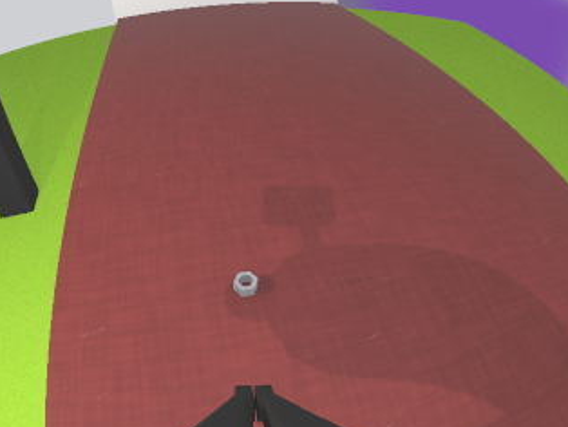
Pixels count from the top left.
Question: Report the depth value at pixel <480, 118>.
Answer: ~0.63 m

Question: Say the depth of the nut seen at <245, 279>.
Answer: ~0.33 m

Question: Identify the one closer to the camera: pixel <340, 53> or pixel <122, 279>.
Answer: pixel <122, 279>

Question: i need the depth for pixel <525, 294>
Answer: ~0.35 m

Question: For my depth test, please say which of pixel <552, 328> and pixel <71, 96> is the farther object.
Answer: pixel <71, 96>

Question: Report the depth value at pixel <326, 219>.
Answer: ~0.40 m

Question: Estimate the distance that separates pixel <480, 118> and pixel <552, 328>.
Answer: ~0.43 m

